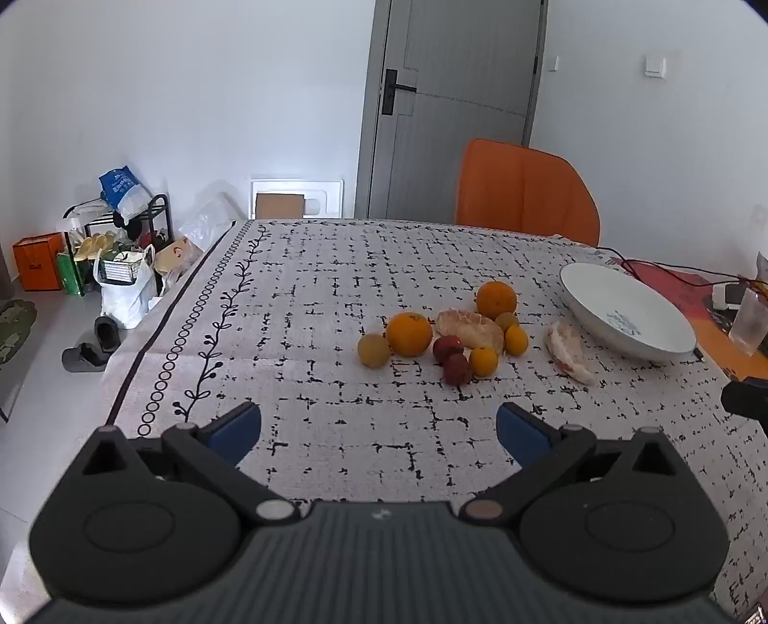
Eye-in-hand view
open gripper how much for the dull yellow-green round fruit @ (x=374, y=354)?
2.6 cm.
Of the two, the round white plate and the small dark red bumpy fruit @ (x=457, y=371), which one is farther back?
The round white plate.
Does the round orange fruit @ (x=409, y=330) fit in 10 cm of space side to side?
Yep.
